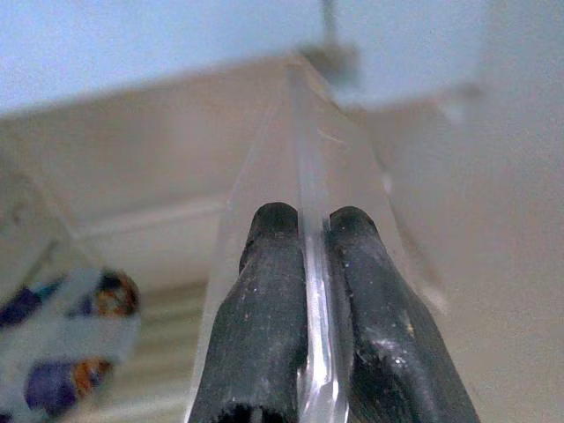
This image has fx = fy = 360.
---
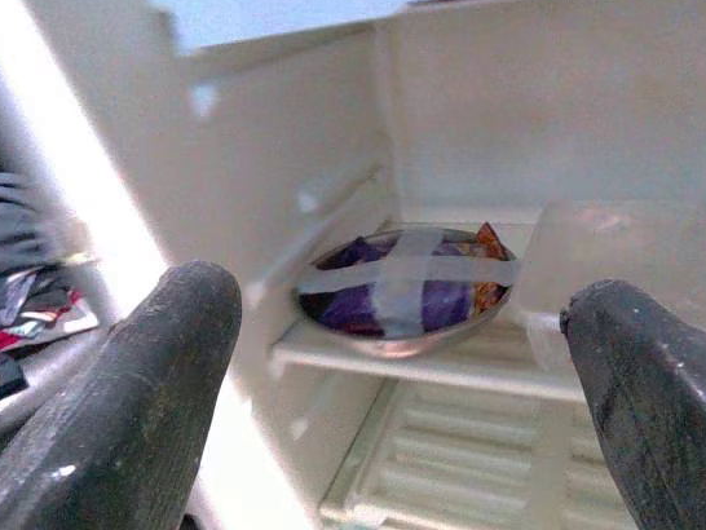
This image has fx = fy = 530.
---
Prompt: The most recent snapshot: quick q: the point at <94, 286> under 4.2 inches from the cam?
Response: no

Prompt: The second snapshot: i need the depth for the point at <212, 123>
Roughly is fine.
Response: 12 inches

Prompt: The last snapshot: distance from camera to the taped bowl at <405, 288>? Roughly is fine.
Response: 13 inches

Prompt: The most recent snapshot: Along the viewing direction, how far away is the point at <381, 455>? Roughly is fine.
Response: 18 inches

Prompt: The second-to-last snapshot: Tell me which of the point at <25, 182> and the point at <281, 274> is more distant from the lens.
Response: the point at <25, 182>

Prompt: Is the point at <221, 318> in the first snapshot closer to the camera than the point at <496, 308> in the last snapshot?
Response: yes

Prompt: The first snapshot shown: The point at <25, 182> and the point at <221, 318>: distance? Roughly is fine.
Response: 16 inches

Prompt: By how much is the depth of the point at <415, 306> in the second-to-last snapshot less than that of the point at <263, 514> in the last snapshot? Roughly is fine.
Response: 12 inches

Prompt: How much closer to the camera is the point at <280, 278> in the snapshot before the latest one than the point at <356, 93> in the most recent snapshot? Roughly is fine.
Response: 15 inches

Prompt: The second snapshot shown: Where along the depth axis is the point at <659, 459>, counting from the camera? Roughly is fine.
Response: 3 inches

